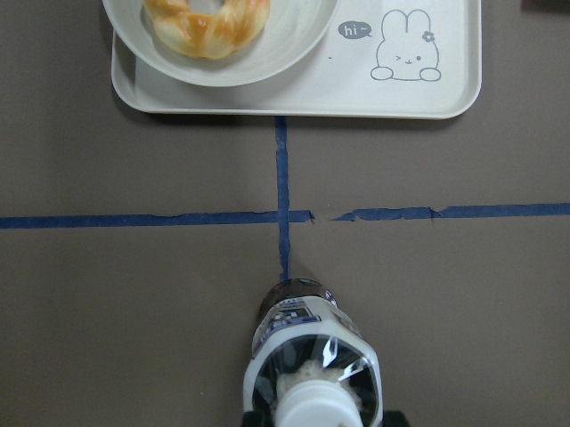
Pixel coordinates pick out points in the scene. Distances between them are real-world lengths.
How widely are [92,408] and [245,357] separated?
0.14 m

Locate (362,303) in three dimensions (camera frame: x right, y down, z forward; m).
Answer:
(0.064, 0.078, 0.350)

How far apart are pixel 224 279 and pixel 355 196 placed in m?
0.13

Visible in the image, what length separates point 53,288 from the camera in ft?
1.15

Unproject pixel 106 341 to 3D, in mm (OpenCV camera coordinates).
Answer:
(-152, 110, 349)

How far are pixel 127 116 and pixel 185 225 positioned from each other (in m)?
0.11

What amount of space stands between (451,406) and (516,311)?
3.84 inches

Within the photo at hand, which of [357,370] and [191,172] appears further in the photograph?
[191,172]

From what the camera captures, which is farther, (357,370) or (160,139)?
(160,139)

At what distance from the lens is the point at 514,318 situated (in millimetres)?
349

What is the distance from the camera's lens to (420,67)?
0.36 metres

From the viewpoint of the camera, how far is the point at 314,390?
145 mm

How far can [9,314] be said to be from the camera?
35.1 cm

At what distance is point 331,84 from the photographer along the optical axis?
357mm

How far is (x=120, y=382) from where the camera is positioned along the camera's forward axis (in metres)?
0.35

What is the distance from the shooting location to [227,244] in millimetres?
352

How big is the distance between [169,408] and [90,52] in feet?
1.04

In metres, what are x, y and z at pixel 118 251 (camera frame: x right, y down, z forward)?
(-0.143, 0.034, 0.353)

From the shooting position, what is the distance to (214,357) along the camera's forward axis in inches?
13.70

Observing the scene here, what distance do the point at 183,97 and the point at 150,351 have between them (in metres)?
0.22
